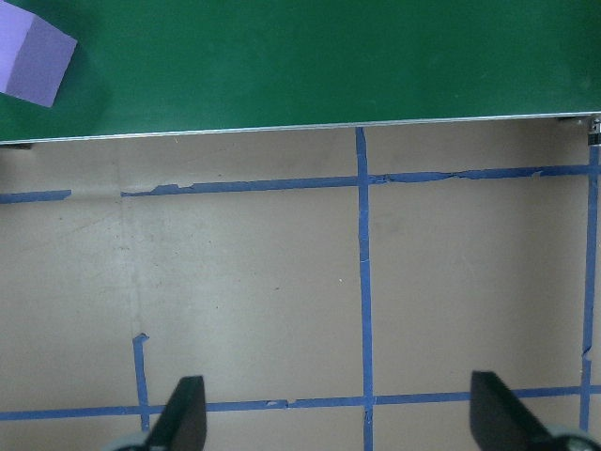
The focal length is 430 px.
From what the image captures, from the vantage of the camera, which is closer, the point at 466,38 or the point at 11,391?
the point at 466,38

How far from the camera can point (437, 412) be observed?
478 millimetres

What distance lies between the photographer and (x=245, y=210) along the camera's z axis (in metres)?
0.45

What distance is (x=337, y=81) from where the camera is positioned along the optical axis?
1.195 feet

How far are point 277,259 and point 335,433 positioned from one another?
0.21m

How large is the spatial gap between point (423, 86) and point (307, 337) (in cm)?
27.7

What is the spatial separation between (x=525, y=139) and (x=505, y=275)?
0.14m

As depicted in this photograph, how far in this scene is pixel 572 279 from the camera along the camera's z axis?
18.14 inches

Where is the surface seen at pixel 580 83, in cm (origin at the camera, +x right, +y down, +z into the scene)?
(23.4, -12.0, 36.6)

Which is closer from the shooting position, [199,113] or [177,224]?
[199,113]

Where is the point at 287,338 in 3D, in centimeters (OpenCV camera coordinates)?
(-1.8, 12.3, 46.9)

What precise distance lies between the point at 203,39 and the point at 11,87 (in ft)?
0.49

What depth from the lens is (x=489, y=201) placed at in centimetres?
45.2

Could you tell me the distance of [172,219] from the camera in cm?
45.4

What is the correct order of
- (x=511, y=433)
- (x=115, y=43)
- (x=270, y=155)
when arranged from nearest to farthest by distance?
(x=511, y=433) → (x=115, y=43) → (x=270, y=155)

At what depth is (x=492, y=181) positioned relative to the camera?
0.45m

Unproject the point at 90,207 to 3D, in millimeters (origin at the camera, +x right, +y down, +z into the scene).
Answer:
(-223, -19, 453)

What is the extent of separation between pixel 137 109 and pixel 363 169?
222 mm

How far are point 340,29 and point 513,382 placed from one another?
15.97 inches

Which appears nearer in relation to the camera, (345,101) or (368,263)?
(345,101)

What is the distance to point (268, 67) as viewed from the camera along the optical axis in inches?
14.31

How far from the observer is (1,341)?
47.0 centimetres

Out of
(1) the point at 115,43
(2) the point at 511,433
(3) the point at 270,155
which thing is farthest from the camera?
(3) the point at 270,155
